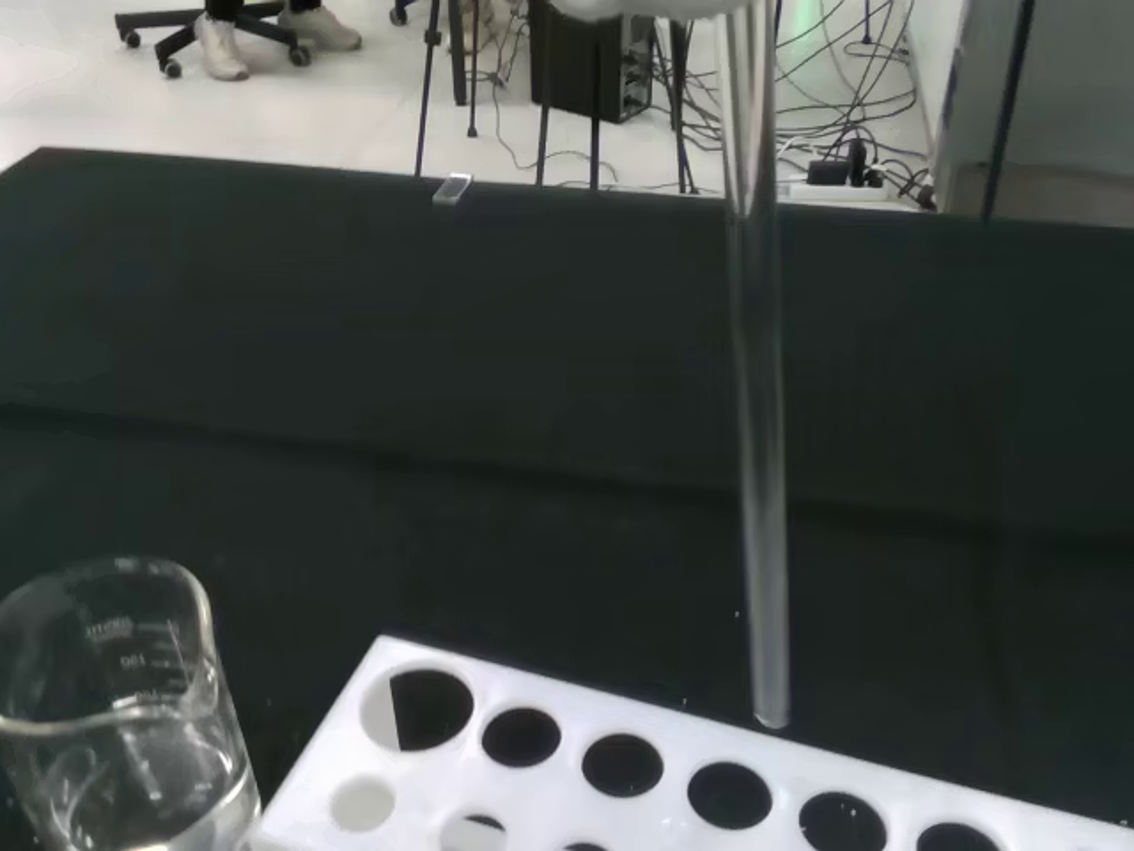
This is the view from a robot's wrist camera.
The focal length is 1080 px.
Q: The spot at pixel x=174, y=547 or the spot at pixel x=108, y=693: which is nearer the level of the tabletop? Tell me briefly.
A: It's the spot at pixel x=174, y=547.
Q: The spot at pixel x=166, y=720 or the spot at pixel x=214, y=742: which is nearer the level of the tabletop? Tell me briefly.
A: The spot at pixel x=214, y=742 is lower.
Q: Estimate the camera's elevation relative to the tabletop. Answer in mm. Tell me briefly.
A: The camera is at 325 mm.
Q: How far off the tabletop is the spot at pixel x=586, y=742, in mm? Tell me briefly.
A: It's 87 mm up.
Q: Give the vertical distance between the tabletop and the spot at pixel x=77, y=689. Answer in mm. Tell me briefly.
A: Its height is 55 mm.
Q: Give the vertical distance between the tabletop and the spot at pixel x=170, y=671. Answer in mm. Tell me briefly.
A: Its height is 49 mm.
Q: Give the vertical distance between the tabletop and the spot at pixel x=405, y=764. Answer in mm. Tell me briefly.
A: Its height is 87 mm.
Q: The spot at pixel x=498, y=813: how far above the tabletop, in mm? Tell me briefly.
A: Its height is 87 mm.
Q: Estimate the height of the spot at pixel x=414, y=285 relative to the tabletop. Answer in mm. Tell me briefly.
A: It's 0 mm up.
